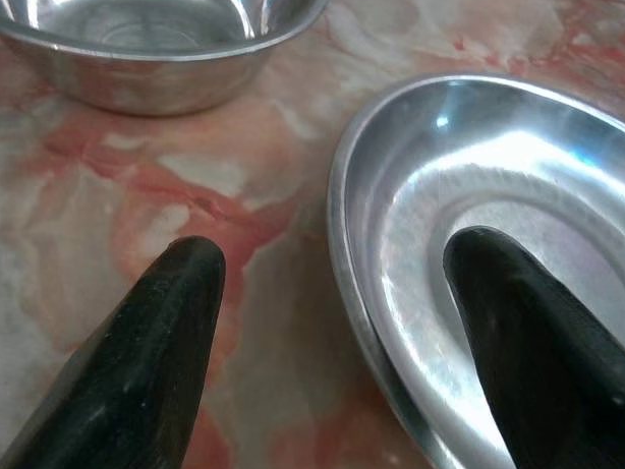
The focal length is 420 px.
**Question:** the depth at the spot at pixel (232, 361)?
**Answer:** It's about 0.127 m away.

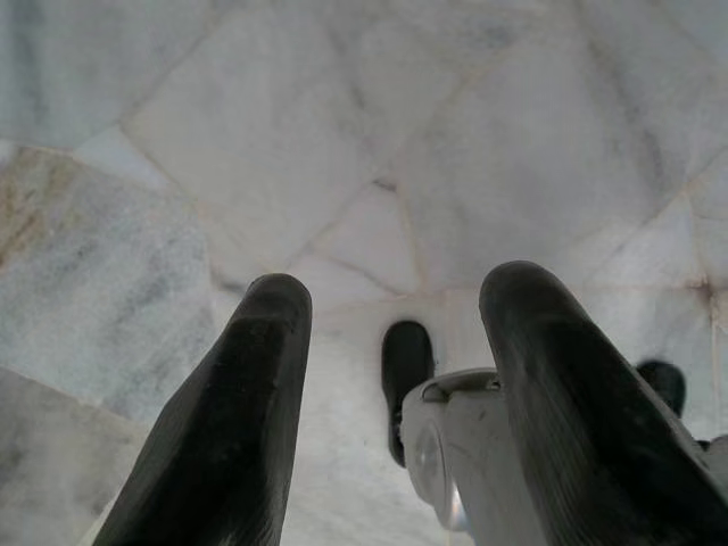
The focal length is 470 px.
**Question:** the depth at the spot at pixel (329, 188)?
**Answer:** It's about 0.631 m away.

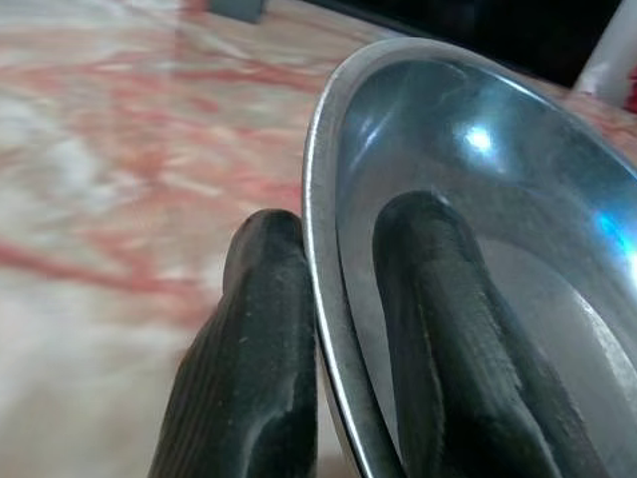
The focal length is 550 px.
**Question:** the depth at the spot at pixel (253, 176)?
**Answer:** It's about 0.337 m away.

